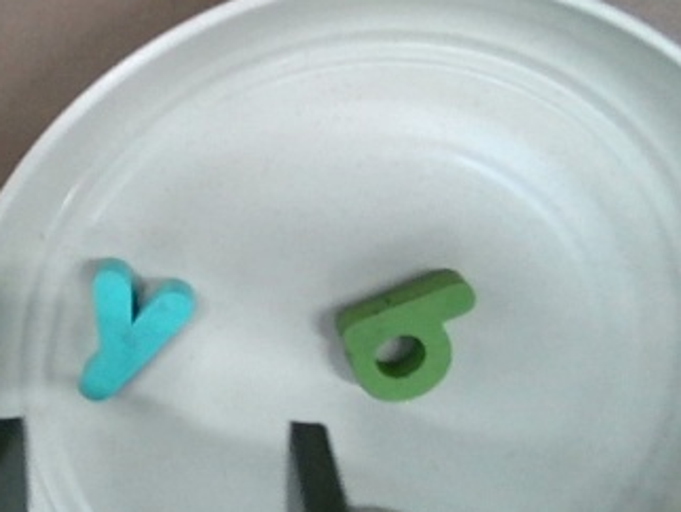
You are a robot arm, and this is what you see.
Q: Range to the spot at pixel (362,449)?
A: Its depth is about 8 inches.
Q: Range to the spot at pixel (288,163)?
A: Its depth is about 7 inches.
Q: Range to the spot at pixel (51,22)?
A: Its depth is about 7 inches.
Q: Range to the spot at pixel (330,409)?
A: Its depth is about 8 inches.
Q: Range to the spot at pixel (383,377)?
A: Its depth is about 8 inches.
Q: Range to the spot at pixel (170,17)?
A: Its depth is about 7 inches.
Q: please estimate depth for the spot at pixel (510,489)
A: Around 9 inches.
